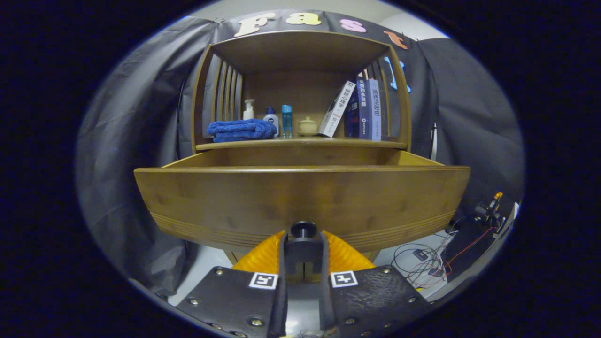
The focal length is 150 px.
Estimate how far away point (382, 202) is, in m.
0.154
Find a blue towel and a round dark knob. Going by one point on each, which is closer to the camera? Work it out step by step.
Blue towel: pixel (242, 129), depth ≈ 35.5 cm
Round dark knob: pixel (307, 226), depth ≈ 15.2 cm
Depths: 15.2 < 35.5
Answer: round dark knob
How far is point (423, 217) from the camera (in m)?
0.165
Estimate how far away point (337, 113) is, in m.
0.471
